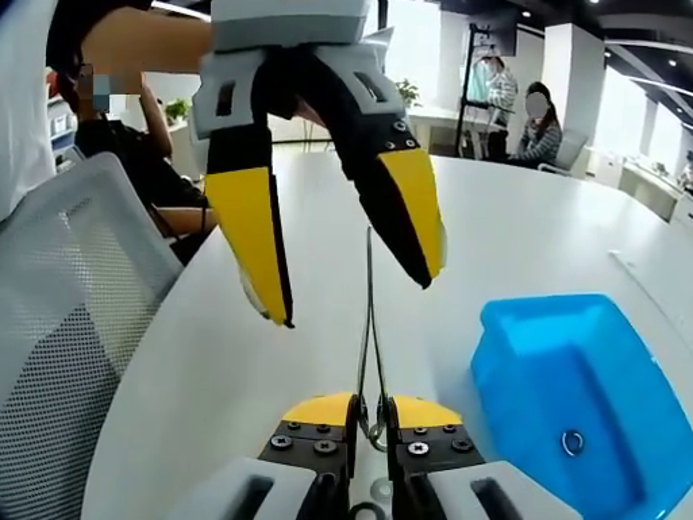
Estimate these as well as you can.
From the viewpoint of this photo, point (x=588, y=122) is 2.591 m away.
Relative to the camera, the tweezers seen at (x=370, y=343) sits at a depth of 0.196 m.
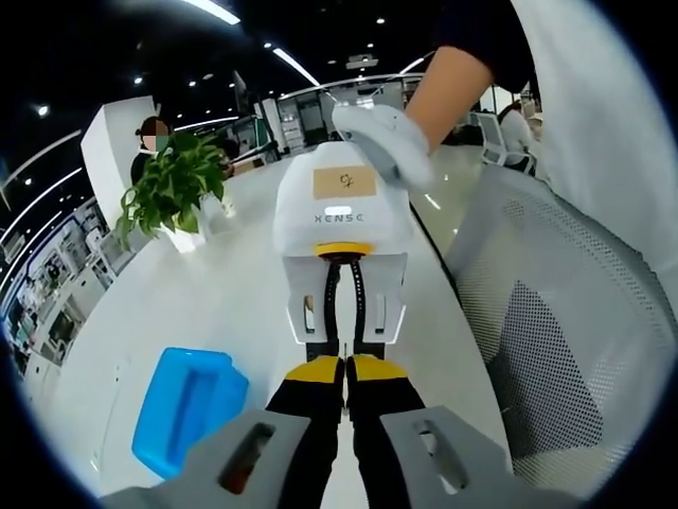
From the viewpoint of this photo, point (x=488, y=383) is 0.155 m away.
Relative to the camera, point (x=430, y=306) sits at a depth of 0.253 m.
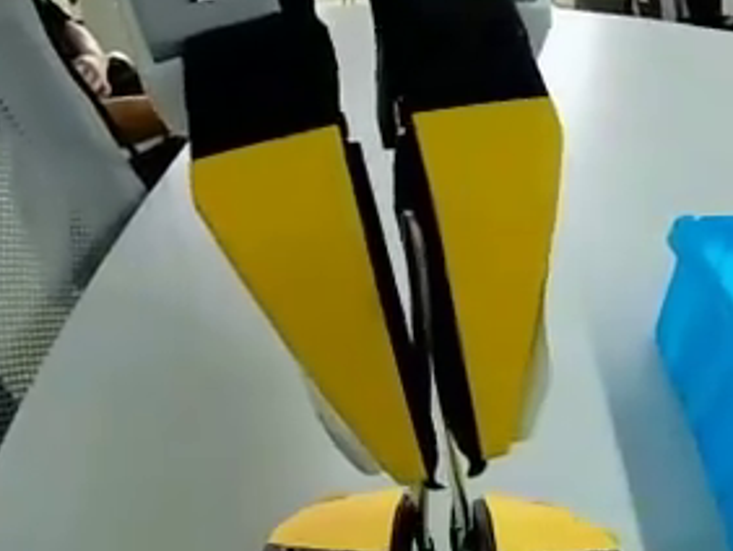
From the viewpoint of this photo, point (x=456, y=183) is 0.069 m away.
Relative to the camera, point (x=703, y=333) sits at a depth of 0.156 m.
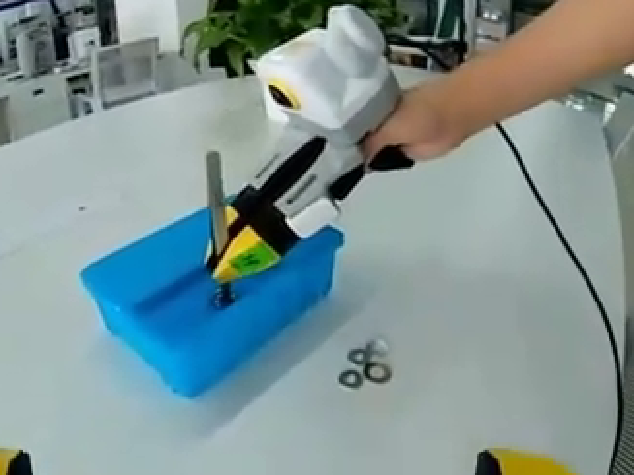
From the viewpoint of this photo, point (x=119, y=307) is 0.231 m away.
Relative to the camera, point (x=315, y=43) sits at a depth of 0.233 m.
